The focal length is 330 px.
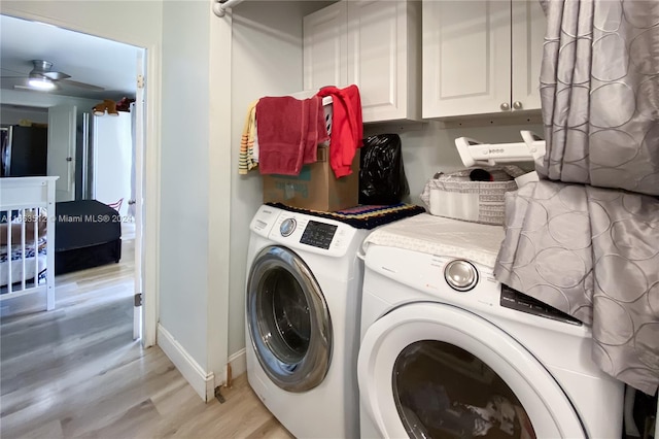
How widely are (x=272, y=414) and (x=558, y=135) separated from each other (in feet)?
5.27

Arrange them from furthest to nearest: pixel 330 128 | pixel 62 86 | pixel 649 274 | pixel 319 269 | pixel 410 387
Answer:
pixel 62 86 > pixel 330 128 > pixel 319 269 > pixel 410 387 > pixel 649 274

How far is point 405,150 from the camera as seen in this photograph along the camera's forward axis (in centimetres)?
185

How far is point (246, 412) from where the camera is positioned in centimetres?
159

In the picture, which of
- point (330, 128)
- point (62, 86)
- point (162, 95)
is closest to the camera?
point (330, 128)

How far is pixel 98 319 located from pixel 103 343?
1.33 ft

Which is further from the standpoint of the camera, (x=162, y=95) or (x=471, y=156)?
(x=162, y=95)

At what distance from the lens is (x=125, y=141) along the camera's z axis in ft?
18.6

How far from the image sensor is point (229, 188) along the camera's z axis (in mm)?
1666

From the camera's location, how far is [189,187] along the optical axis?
1.74m

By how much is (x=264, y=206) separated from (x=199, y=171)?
0.37 metres

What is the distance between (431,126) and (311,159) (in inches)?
28.2

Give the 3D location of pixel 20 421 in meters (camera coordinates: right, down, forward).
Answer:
(-1.41, 0.92, 1.50)

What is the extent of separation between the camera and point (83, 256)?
3.49m

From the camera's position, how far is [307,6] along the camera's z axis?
1.99 meters

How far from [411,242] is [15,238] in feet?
10.9

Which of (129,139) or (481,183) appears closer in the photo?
(481,183)

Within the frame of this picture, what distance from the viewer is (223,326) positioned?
5.64ft

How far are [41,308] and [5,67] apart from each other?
3.50 m

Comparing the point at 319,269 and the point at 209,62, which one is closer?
the point at 319,269

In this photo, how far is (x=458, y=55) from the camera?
1365 mm

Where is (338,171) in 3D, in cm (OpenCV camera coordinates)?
(4, -22, 150)

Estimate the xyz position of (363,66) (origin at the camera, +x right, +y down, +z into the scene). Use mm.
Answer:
(173, -765, 1651)
